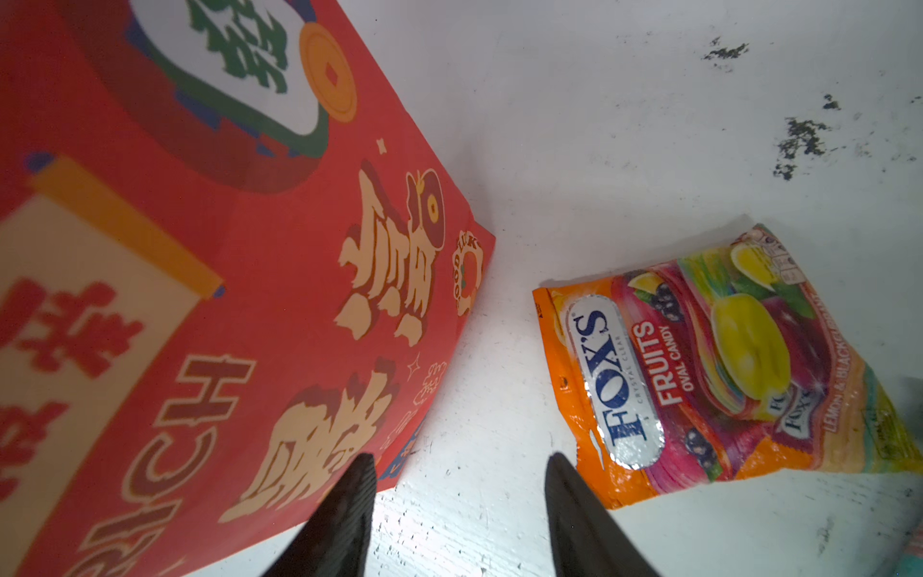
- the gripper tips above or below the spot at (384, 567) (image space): above
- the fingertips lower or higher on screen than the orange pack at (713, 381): lower
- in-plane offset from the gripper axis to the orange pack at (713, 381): right: 14 cm, down: 4 cm
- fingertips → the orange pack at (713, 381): 16 cm
